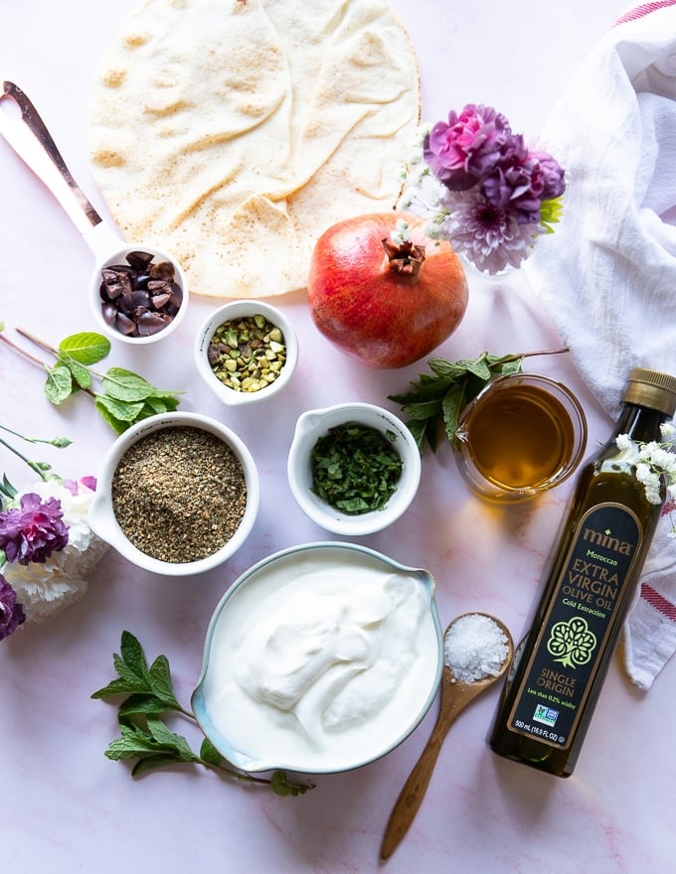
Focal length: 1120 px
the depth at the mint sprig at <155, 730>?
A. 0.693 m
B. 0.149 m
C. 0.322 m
A
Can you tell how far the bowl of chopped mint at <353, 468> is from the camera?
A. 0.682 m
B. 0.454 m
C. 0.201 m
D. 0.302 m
A
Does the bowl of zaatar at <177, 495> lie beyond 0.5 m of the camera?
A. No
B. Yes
B
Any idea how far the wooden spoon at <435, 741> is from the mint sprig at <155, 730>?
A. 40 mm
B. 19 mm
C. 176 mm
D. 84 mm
C
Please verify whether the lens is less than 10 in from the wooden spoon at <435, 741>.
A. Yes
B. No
B
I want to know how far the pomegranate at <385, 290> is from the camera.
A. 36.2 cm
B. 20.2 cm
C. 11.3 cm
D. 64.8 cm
D
